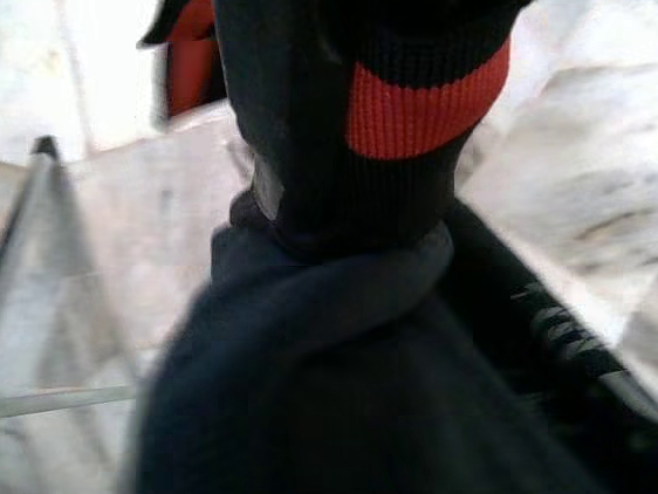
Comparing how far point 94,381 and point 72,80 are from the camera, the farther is point 94,381.
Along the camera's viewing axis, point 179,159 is 26.6 inches out.
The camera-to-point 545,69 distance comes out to 24.9 inches.
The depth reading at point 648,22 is 24.2 inches.
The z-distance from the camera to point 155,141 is 26.3 inches.
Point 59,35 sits 24.9 inches from the camera.
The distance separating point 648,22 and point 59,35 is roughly 30.9 inches.
